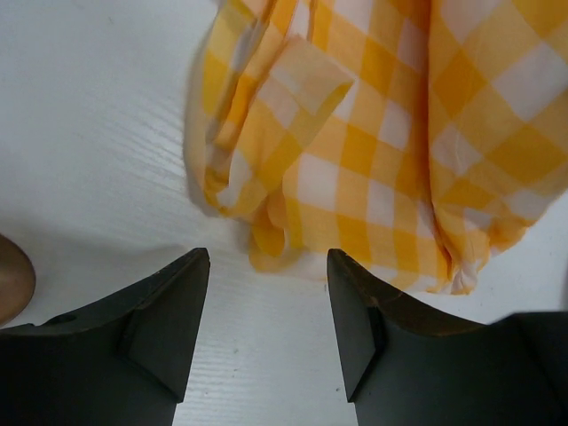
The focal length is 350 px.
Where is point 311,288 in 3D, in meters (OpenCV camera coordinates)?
(0.014, 0.041, 0.203)

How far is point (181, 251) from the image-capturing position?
6.26 inches

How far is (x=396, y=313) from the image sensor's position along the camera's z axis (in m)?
0.08

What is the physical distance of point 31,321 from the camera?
0.13m

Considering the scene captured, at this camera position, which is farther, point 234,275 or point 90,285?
point 234,275

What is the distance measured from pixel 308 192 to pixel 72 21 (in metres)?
0.12

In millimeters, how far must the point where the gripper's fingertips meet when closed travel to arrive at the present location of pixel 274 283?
43

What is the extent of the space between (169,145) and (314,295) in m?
0.12

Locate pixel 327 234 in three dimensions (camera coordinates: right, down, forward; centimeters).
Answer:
(2.0, 0.8, 17.0)

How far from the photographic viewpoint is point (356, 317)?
0.10 metres

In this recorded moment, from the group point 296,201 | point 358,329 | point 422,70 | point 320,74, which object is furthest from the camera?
point 422,70

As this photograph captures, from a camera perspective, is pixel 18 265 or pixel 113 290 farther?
pixel 113 290

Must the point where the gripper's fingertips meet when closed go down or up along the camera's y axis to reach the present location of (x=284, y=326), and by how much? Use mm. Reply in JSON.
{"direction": "down", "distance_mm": 45}

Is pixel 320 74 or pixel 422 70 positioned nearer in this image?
pixel 320 74

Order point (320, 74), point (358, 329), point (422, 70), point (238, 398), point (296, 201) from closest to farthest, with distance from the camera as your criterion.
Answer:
point (358, 329) → point (320, 74) → point (296, 201) → point (238, 398) → point (422, 70)

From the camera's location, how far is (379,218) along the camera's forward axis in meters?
0.19

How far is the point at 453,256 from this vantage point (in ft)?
0.71

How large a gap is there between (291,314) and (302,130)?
0.355ft

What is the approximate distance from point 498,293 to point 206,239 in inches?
11.76

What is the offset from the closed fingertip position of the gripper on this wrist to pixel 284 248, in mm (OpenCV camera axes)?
(5, -2, 9)

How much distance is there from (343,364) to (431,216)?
0.13 meters

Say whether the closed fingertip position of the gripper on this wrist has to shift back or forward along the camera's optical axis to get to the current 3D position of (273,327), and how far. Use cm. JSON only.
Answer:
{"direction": "forward", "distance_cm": 4.2}

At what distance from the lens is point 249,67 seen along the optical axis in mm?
150

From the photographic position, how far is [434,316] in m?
0.08

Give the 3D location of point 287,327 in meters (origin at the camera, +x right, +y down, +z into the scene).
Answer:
(0.000, 0.062, 0.197)

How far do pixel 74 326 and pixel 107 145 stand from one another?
0.296ft

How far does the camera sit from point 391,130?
0.659 feet
